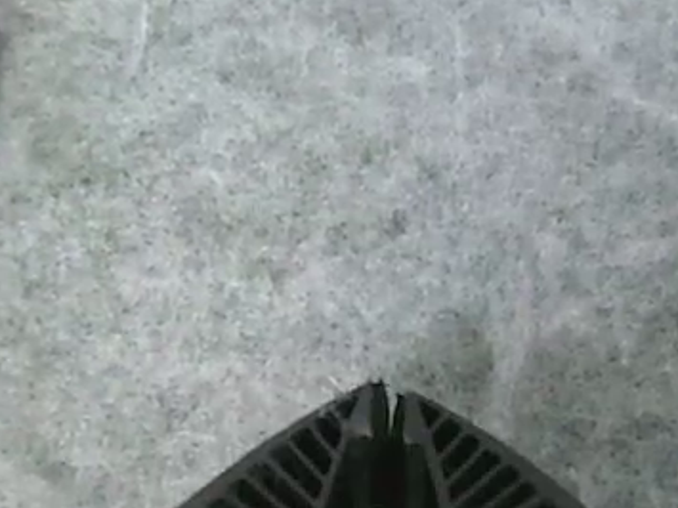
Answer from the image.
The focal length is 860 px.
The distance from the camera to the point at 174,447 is 14.8 cm.
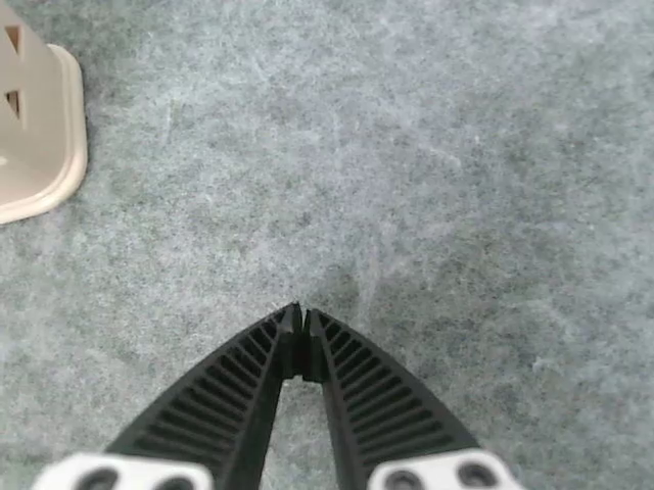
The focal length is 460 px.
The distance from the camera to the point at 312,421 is 13.4 cm.
